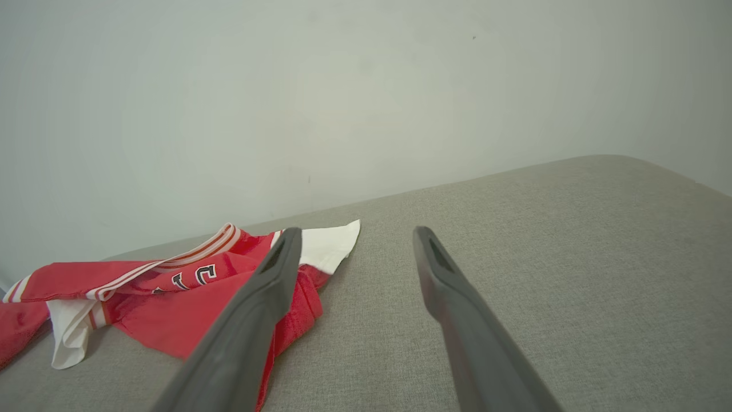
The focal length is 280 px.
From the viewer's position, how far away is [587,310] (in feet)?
0.684

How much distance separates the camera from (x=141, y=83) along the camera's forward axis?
0.545 metres

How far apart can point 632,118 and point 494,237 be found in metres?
0.518

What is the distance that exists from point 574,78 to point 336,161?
49.2 cm

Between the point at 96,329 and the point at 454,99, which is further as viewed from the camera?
the point at 454,99

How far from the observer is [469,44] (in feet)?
1.648

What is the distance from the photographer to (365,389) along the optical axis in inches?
7.77

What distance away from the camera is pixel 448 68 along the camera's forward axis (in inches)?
20.51

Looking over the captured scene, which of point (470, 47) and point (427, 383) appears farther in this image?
point (470, 47)

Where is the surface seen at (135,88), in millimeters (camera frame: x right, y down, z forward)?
(-463, -234, 549)

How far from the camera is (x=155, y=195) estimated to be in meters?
0.661

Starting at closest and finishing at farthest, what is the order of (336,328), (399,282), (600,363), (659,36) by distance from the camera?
(600,363) < (336,328) < (399,282) < (659,36)

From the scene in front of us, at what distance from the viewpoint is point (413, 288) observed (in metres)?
0.263

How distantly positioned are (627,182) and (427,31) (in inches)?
15.35

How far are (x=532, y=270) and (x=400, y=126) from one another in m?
0.396

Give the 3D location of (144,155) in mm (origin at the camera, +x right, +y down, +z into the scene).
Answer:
(-493, -109, 615)

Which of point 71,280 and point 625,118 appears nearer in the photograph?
point 71,280

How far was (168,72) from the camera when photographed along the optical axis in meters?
0.535

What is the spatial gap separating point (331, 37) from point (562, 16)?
41.1cm

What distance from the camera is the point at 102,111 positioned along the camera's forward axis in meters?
0.570

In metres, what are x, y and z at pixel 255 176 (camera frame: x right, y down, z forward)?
(-0.246, -0.063, 0.632)

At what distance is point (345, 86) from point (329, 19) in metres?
0.115

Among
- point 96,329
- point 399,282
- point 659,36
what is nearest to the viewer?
point 399,282
